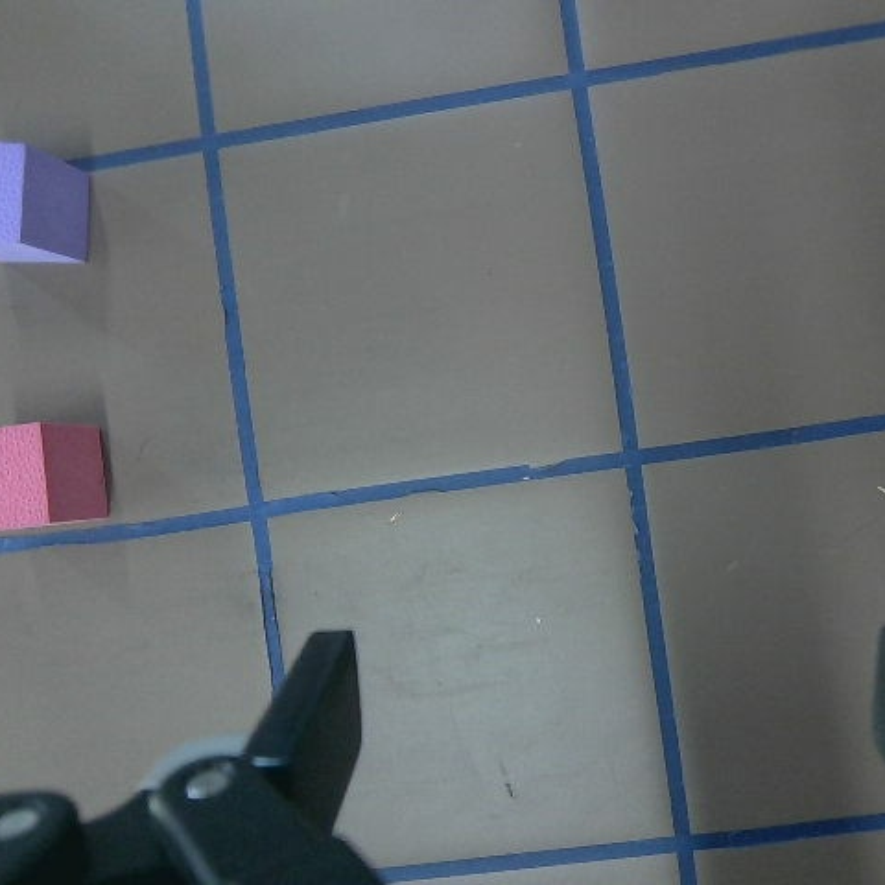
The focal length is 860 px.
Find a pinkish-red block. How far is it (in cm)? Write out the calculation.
Position in the image: (24, 474)
Edges: (20, 425), (32, 525)
Apparent size = √((32 - 20)² + (525 - 425)²) = 101 px
Real size ≈ 5.9 cm
Distance from the camera = focal length · real size / apparent size = 860 · 5.9 / 101 = 50.2 cm
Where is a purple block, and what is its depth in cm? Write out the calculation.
Position in the image: (15, 198)
Edges: (19, 144), (19, 260)
Apparent size = 260 - 144 = 116 px
Real size ≈ 7.2 cm
Distance from the camera = focal length · real size / apparent size = 860 · 7.2 / 116 = 53.4 cm
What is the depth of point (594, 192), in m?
0.534
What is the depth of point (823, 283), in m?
0.523
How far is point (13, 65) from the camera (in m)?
0.563
